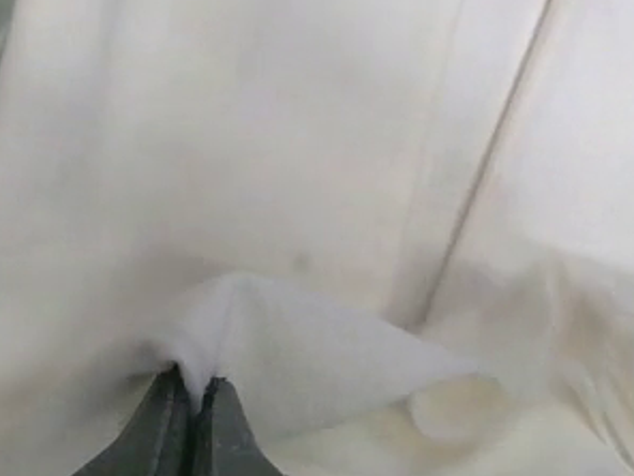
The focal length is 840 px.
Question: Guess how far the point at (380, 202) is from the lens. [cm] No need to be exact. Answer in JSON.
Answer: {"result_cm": 25}

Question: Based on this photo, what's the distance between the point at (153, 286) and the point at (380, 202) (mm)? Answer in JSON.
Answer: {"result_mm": 72}

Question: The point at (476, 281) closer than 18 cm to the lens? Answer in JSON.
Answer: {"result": false}

